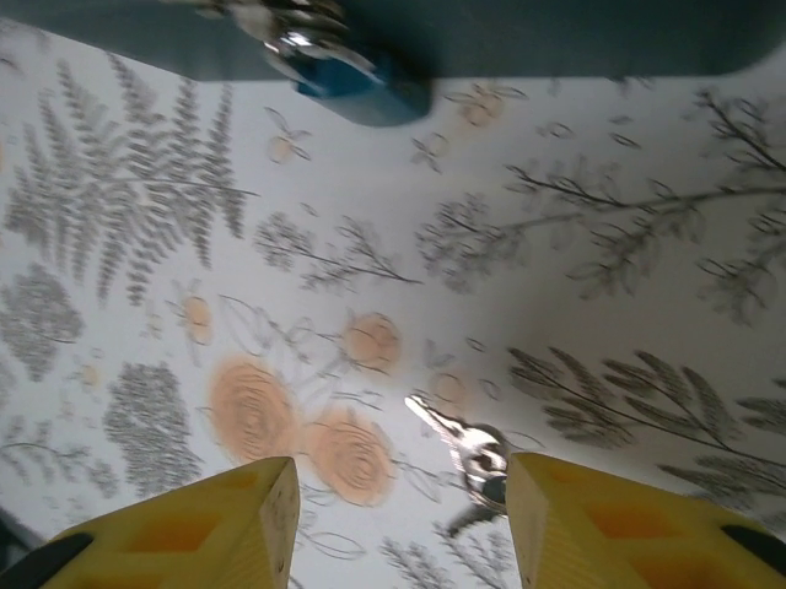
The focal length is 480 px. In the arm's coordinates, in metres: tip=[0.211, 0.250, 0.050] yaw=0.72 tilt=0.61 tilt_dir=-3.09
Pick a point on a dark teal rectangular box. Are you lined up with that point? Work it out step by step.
Dark teal rectangular box: at (553, 37)
Going straight down, the gripper lands at: (471, 417)
Offset right in the image ~ 0.025 m
Offset up in the image ~ 0.083 m
Image right, in the arm's axes = (cos(yaw), sin(yaw)) = (cos(0.72), sin(0.72)) = (0.752, 0.659)
Image up, in the arm's axes = (-sin(yaw), cos(yaw)) = (-0.659, 0.752)
Move = offset right * image right + offset up * image up = 0.025 * (0.752, 0.659) + 0.083 * (-0.659, 0.752) = (-0.036, 0.079) m
Goal = tip + move = (0.211, 0.250) + (-0.036, 0.079) = (0.175, 0.329) m
Distance to move = sqrt((-0.036)**2 + 0.079**2) = 0.087 m
Lined up (within 0.02 m)? 0.087 >= 0.02, so no
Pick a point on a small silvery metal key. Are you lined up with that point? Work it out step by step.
Small silvery metal key: at (473, 448)
Going straight down, the gripper lands at: (471, 417)
Offset right in the image ~ 0.000 m
Offset up in the image ~ -0.009 m
Image right, in the arm's axes = (cos(yaw), sin(yaw)) = (cos(0.72), sin(0.72)) = (0.752, 0.659)
Image up, in the arm's axes = (-sin(yaw), cos(yaw)) = (-0.659, 0.752)
Move = offset right * image right + offset up * image up = 0.000 * (0.752, 0.659) + (-0.009) * (-0.659, 0.752) = (0.006, -0.007) m
Goal = tip + move = (0.211, 0.250) + (0.006, -0.007) = (0.217, 0.243) m
Distance to move = sqrt(0.006**2 + (-0.007)**2) = 0.009 m
Lined up (within 0.02 m)? 0.009 < 0.02, so yes
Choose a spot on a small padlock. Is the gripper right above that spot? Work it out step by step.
Small padlock: at (356, 86)
Going straight down, the gripper lands at: (471, 417)
Offset right in the image ~ -0.015 m
Offset up in the image ~ 0.080 m
Image right, in the arm's axes = (cos(yaw), sin(yaw)) = (cos(0.72), sin(0.72)) = (0.752, 0.659)
Image up, in the arm's axes = (-sin(yaw), cos(yaw)) = (-0.659, 0.752)
Move = offset right * image right + offset up * image up = -0.015 * (0.752, 0.659) + 0.080 * (-0.659, 0.752) = (-0.064, 0.050) m
Goal = tip + move = (0.211, 0.250) + (-0.064, 0.050) = (0.147, 0.300) m
Distance to move = sqrt((-0.064)**2 + 0.050**2) = 0.081 m
Lined up (within 0.02 m)? 0.081 >= 0.02, so no
